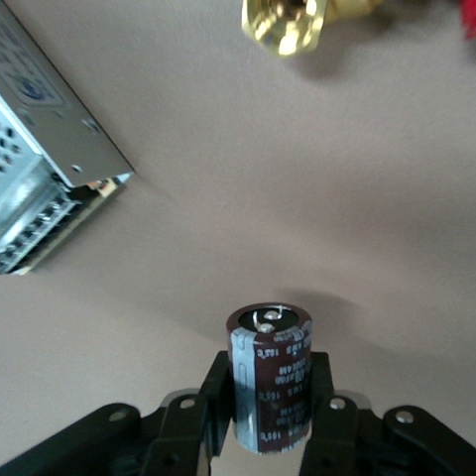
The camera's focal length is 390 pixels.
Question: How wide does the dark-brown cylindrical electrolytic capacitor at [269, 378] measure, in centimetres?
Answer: 2.7 cm

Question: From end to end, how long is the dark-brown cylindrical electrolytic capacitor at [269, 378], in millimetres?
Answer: 52 mm

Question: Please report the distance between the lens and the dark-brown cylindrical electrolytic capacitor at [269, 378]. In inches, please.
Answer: 5.0 in

